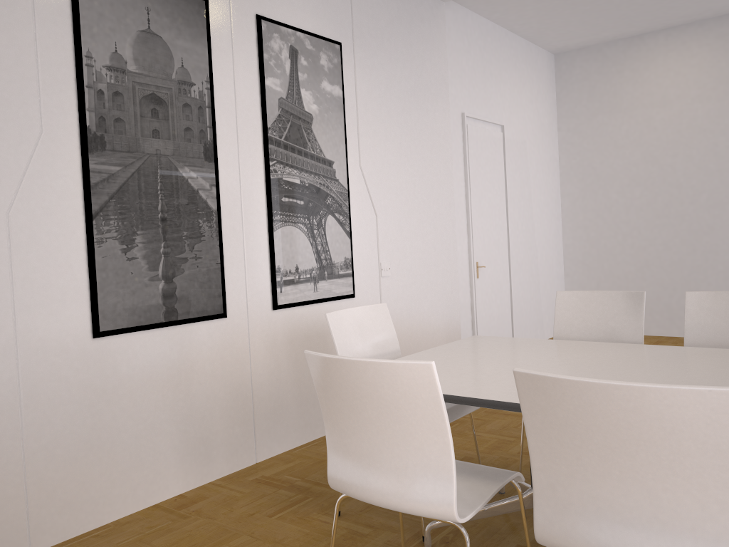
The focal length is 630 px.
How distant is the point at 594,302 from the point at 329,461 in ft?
6.59

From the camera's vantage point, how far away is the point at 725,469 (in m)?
1.30

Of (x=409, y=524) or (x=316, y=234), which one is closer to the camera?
(x=409, y=524)

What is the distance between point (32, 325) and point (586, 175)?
667 cm

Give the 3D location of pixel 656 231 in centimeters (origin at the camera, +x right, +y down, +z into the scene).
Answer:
(338, -33, 730)

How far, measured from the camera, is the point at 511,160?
688 cm

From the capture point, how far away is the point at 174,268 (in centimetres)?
327

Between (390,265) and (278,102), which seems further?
(390,265)

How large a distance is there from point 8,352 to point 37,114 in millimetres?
1032

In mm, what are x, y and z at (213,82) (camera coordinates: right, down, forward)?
(-841, -990, 3526)

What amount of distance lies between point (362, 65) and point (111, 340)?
2.67 meters

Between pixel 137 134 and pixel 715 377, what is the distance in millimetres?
2725

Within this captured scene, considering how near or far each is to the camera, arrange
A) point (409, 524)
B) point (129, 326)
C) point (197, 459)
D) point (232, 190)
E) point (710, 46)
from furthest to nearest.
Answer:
1. point (710, 46)
2. point (232, 190)
3. point (197, 459)
4. point (129, 326)
5. point (409, 524)

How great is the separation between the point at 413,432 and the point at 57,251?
6.25 ft

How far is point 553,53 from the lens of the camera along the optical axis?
7.86m

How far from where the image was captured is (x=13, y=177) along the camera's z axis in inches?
106

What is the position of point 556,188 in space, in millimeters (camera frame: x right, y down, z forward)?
(2394, -897, 7876)

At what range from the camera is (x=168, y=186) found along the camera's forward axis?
3257mm

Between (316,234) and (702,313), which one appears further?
(316,234)

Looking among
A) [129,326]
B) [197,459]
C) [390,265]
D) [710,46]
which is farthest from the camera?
[710,46]

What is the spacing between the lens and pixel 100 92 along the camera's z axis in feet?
9.77

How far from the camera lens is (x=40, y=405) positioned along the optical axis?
9.00ft

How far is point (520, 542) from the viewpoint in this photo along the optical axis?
8.45ft
